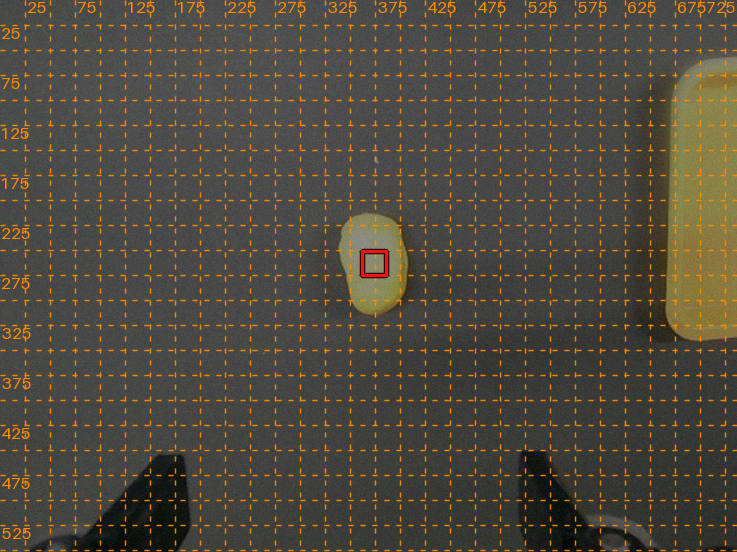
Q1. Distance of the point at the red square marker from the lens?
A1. 19.8 in

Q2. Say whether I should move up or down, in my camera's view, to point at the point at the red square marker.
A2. Up

